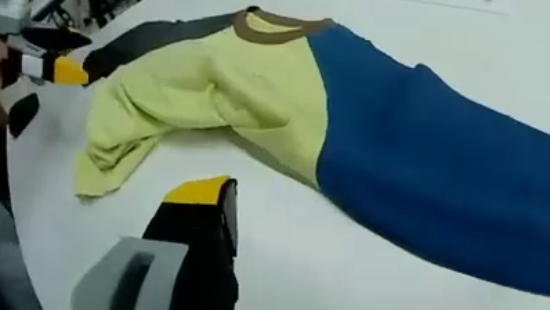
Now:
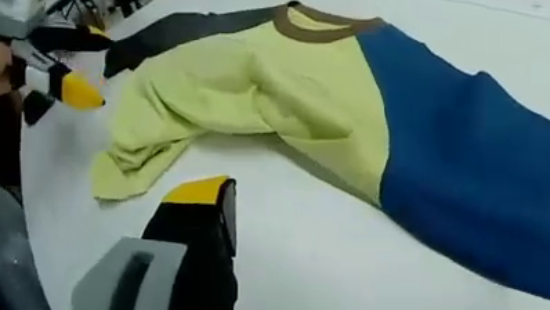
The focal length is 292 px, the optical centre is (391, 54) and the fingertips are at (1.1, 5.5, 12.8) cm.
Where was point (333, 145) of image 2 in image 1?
[274, 133]
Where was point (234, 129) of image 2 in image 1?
[193, 124]
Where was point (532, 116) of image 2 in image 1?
[472, 106]
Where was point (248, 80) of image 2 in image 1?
[205, 80]
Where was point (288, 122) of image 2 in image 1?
[239, 115]
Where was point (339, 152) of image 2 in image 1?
[279, 140]
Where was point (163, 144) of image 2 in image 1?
[135, 142]
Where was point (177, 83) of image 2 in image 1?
[144, 84]
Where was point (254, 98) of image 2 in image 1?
[212, 96]
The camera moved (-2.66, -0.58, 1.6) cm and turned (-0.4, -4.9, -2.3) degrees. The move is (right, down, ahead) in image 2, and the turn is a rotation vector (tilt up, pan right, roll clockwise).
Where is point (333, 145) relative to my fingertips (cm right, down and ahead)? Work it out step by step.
Same point in image 1: (274, 133)
Lens distortion: too large to triangulate
Depth by eye ≈ 15.8 cm
Right of the camera ≈ -3.3 cm
Down from the camera ≈ 5.1 cm
From the fingertips = (right, down, depth) - fingertips = (-3.3, 5.1, 15.8) - (1.1, 5.5, 12.8) = (-4.4, -0.4, 3.0) cm
Between the fingers? no
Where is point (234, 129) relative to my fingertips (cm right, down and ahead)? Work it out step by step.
Same point in image 1: (193, 124)
Lens distortion: too large to triangulate
Depth by eye ≈ 17.3 cm
Right of the camera ≈ -10.7 cm
Down from the camera ≈ 5.0 cm
From the fingertips = (right, down, depth) - fingertips = (-10.7, 5.0, 17.3) - (1.1, 5.5, 12.8) = (-11.8, -0.5, 4.5) cm
Between the fingers? no
